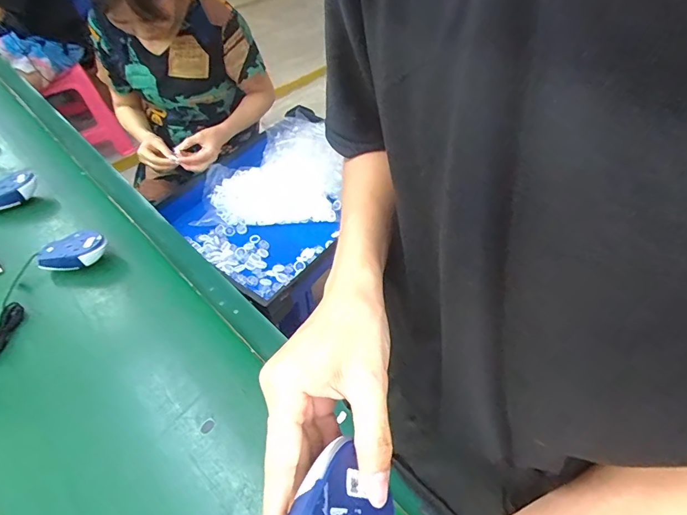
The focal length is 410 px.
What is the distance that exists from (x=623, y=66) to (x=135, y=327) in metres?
0.688

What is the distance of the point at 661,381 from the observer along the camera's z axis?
19.5 cm

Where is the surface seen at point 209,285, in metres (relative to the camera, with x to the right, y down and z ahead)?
(-0.231, 0.049, 0.705)

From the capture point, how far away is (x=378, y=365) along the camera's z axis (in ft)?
0.784

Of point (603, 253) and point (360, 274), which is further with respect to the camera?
point (360, 274)

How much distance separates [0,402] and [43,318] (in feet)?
0.452

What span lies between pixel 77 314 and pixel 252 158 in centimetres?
64.3

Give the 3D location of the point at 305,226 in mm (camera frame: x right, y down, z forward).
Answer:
(-98, -80, 1049)

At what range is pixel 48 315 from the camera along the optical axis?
67.0cm

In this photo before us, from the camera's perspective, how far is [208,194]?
1103mm

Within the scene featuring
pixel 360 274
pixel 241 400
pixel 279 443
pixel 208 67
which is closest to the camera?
pixel 279 443

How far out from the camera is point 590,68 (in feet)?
0.505

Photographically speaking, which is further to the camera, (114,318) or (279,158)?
(279,158)

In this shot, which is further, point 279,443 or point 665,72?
point 279,443

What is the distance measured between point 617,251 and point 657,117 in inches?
2.22

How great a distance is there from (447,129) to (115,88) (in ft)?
3.720

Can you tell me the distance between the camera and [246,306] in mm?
677

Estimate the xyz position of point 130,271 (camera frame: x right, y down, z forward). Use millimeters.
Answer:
(-380, 25, 729)

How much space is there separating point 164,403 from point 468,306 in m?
0.498

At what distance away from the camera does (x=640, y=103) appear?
0.492 ft

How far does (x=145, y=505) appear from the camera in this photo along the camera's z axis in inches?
19.92

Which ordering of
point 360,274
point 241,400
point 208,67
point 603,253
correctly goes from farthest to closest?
1. point 208,67
2. point 241,400
3. point 360,274
4. point 603,253

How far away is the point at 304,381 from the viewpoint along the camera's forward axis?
23.0 centimetres
